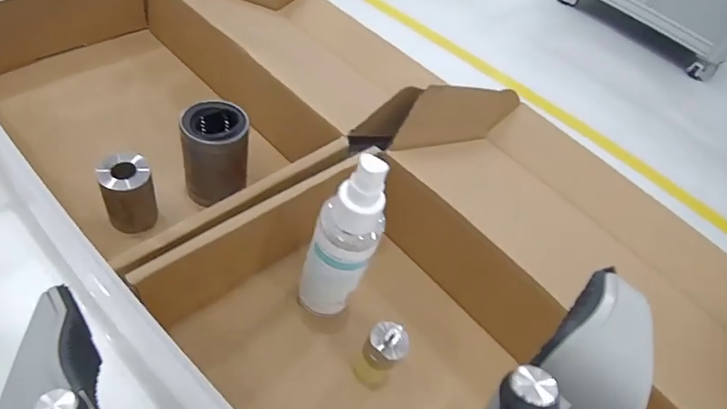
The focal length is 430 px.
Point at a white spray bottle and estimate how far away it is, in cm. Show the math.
Position in the image: (343, 242)
Endpoints: (316, 222), (377, 249)
Size in the image = sqrt((377 - 316)^2 + (249 - 222)^2) = 67 px
Real size ≈ 3.9 cm
Distance from the camera = focal length * real size / size in the image = 430 * 3.9 / 67 = 25.0 cm
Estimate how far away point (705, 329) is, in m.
0.367
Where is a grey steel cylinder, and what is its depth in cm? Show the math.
Position in the image: (126, 190)
Endpoints: (119, 154), (138, 232)
Size in the image = sqrt((138 - 119)^2 + (232 - 154)^2) = 80 px
Real size ≈ 6.0 cm
Distance from the camera = focal length * real size / size in the image = 430 * 6.0 / 80 = 32.2 cm
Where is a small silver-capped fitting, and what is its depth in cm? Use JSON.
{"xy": [383, 355], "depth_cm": 26.9}
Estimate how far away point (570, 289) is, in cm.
30.0
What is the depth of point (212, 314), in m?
0.313
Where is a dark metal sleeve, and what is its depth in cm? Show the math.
Position in the image: (215, 150)
Endpoints: (183, 156), (248, 149)
Size in the image = sqrt((248 - 183)^2 + (156 - 149)^2) = 65 px
Real size ≈ 4.9 cm
Distance from the camera = focal length * real size / size in the image = 430 * 4.9 / 65 = 32.4 cm
